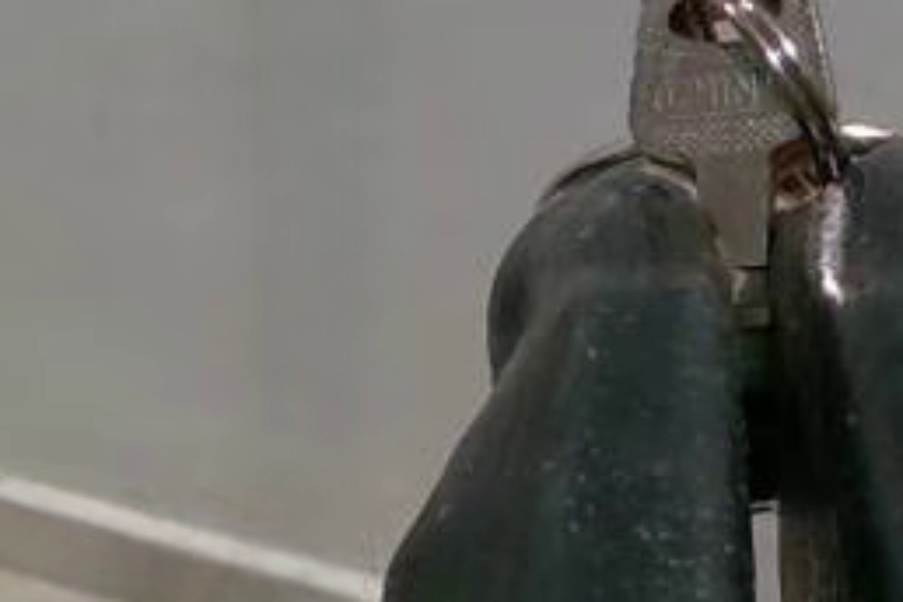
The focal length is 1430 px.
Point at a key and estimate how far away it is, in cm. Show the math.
Position in the image: (715, 117)
Endpoints: (631, 126), (834, 126)
Size in pixels = 834 - 631 = 203 px
True size ≈ 1.4 cm
Distance = focal length × true size / size in pixels = 1430 × 1.4 / 203 = 9.9 cm
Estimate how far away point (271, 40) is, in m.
0.83
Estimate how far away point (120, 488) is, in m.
1.04
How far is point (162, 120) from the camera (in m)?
0.87
